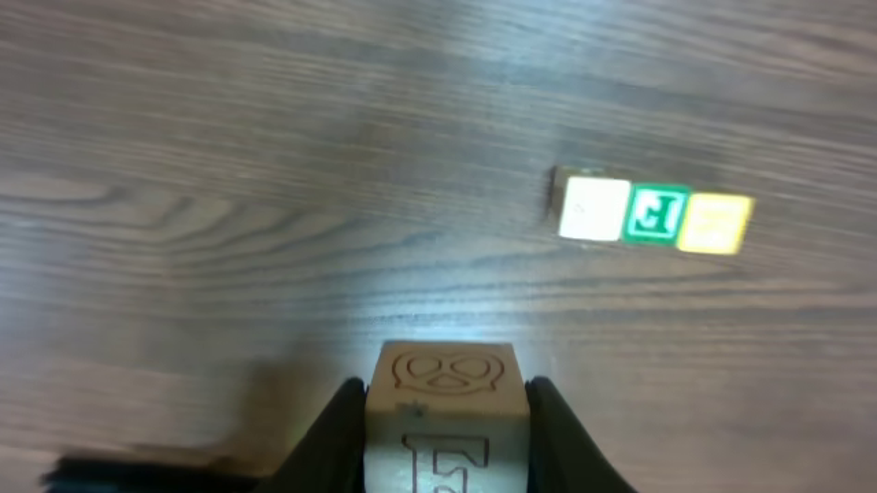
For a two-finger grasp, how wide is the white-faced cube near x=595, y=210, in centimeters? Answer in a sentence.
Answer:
The white-faced cube near x=595, y=210 has a width of 3.1 cm.
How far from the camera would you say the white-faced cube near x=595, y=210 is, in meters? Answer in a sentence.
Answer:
The white-faced cube near x=595, y=210 has a depth from the camera of 0.215 m.
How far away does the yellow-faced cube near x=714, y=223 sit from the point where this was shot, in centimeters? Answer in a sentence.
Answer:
The distance between the lens and the yellow-faced cube near x=714, y=223 is 21.8 cm.
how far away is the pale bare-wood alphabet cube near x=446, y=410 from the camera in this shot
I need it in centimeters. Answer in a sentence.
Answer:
In this image, the depth of the pale bare-wood alphabet cube near x=446, y=410 is roughly 8.0 cm.
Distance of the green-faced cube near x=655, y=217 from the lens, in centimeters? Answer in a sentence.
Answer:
In this image, the depth of the green-faced cube near x=655, y=217 is roughly 21.6 cm.
